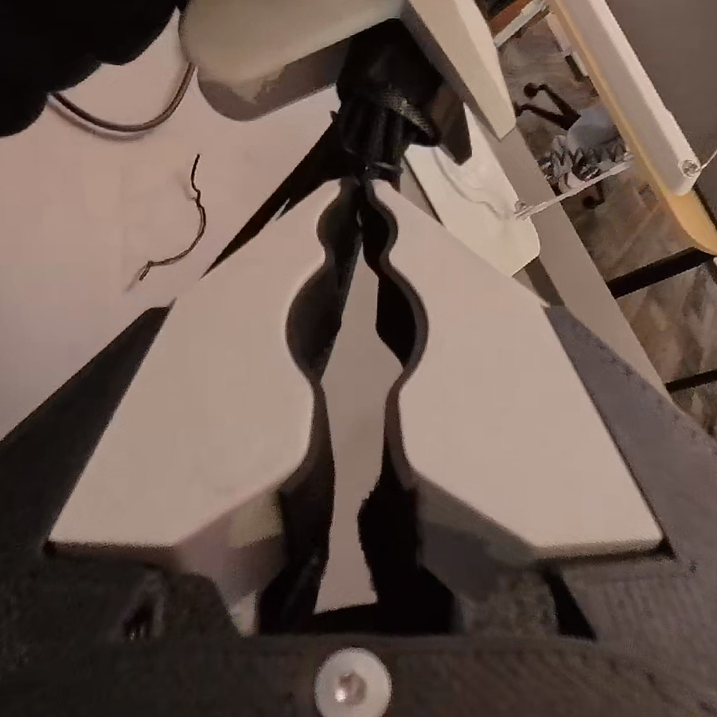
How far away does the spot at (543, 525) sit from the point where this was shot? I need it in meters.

0.070 metres

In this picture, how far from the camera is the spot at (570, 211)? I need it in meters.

2.859 metres

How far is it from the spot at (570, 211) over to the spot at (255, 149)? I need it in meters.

2.748 metres

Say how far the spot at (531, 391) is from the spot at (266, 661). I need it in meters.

0.044 metres

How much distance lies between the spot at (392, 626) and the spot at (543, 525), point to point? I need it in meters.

0.286 metres

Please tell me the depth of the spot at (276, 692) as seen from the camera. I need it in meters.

0.055 metres

